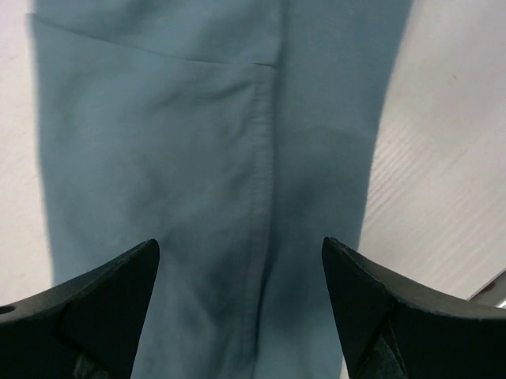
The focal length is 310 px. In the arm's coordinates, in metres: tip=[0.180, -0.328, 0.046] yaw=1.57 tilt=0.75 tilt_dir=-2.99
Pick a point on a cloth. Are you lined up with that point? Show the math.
Cloth: pixel (208, 128)
Spot straight below the gripper: (250, 227)
Offset right in the image ≈ -0.025 m
Offset up in the image ≈ 0.058 m
Image right, in the arm's axes = (cos(yaw), sin(yaw)) = (cos(1.57), sin(1.57)) = (0.001, 1.000)
Image up, in the arm's axes = (-sin(yaw), cos(yaw)) = (-1.000, 0.001)
Move = offset right × image right + offset up × image up = -0.025 × (0.001, 1.000) + 0.058 × (-1.000, 0.001) = (-0.058, -0.025) m
Goal = tip + move = (0.180, -0.328) + (-0.058, -0.025) = (0.122, -0.353) m
Distance to move = √((-0.058)² + (-0.025)²) = 0.063 m
Lined up (within 0.02 m)? 0.063 ≥ 0.02, so no
